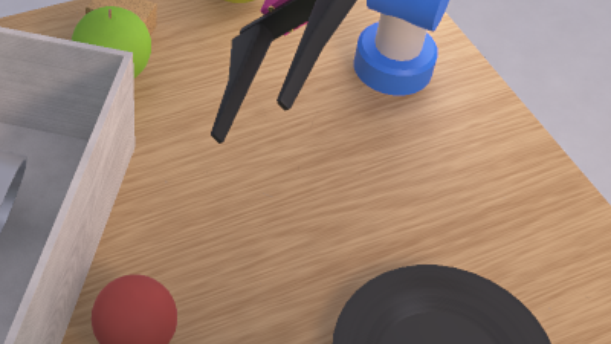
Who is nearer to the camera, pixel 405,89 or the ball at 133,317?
It looks like the ball at 133,317 is nearer.
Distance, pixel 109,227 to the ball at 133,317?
It's about 146 mm.
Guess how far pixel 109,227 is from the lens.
886 mm, roughly.
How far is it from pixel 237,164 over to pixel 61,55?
~191 mm
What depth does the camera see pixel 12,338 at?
It's about 671 mm away.
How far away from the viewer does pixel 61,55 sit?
It's 866 mm away.
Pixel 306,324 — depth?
Depth: 846 mm.
